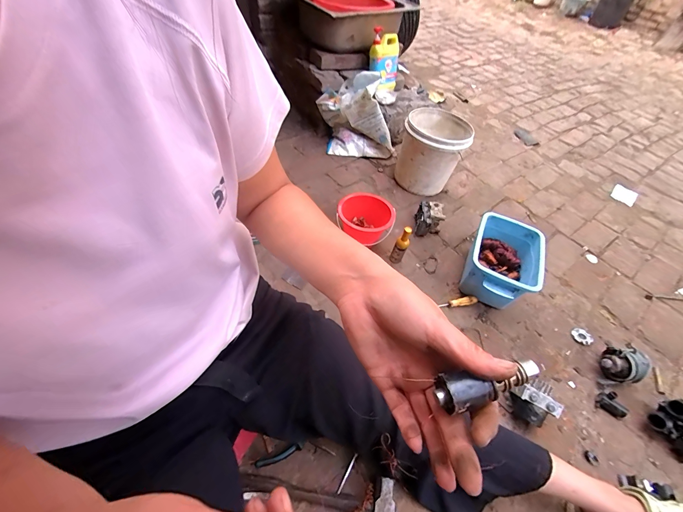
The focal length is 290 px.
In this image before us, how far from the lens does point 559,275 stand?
1.051 metres

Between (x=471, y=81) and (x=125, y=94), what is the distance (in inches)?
101.57

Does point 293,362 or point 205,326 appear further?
point 293,362

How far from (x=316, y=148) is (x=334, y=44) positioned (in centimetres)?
43.4

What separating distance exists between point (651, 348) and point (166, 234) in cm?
127.3

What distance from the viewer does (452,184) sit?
137.0 centimetres

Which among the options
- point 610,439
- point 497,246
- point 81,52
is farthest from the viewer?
point 497,246

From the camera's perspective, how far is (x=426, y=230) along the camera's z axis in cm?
107.0

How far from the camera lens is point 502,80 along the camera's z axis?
2266mm

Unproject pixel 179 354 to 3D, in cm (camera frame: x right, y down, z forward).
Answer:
(-17.3, 10.5, 31.4)

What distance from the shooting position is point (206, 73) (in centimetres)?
19.6

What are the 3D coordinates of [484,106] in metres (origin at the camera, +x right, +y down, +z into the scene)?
(0.931, -0.969, 1.913)

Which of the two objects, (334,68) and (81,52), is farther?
(334,68)

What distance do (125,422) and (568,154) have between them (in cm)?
215.9

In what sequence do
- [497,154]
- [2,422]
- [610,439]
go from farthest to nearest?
1. [497,154]
2. [610,439]
3. [2,422]

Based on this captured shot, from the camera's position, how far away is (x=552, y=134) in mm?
1785

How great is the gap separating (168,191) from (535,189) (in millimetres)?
1617

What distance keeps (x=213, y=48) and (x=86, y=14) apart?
69mm

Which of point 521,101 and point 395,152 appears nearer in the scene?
point 395,152

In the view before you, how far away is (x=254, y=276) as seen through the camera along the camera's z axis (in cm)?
43.0

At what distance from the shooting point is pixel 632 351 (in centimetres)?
76.7

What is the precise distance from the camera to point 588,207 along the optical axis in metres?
1.337

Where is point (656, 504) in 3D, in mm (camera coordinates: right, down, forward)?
(546, 430, 510)
